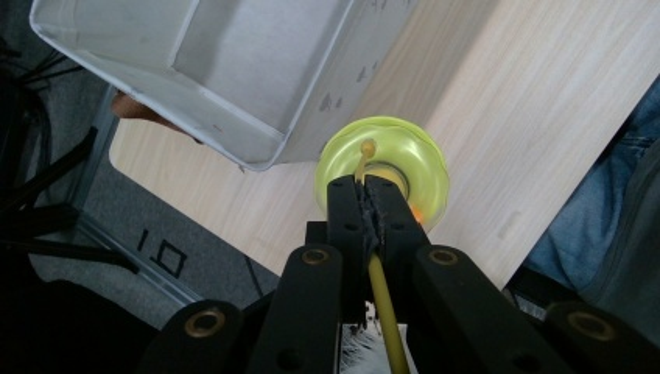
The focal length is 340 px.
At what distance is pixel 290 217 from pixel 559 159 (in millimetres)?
345

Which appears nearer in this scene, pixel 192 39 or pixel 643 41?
pixel 643 41

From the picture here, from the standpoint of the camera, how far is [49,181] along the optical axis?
1.25 meters

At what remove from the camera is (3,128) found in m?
1.31

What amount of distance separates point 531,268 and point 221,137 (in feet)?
1.53

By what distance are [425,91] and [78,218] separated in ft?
5.07

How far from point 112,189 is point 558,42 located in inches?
58.54

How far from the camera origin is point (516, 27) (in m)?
0.39

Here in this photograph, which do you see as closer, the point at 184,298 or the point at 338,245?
the point at 338,245

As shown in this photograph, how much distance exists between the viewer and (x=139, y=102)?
30.9 centimetres

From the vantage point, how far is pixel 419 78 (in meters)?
0.42

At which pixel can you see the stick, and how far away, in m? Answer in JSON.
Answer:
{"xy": [382, 299], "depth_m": 0.077}

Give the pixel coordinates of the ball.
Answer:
[416, 212]

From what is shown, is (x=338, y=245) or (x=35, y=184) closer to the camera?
(x=338, y=245)

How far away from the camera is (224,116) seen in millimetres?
425

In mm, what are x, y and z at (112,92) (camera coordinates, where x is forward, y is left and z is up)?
(1291, 837, 364)

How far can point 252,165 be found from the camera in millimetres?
278

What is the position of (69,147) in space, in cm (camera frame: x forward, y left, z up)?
(137.7, 107.2, 16.5)

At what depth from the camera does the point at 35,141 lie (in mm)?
1409
